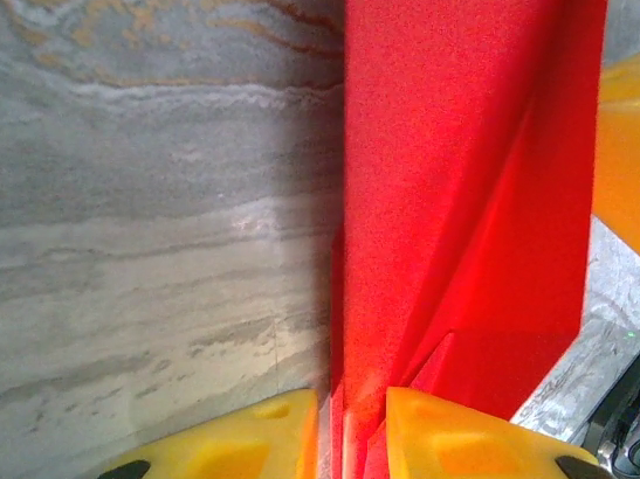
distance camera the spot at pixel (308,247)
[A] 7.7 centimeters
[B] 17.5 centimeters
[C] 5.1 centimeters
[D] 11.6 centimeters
[A] 7.7 centimeters
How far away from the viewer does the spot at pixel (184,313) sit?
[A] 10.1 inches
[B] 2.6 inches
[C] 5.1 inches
[B] 2.6 inches
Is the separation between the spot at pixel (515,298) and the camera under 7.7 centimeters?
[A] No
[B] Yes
[A] No
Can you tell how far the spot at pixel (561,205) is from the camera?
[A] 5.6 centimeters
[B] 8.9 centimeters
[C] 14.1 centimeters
[B] 8.9 centimeters
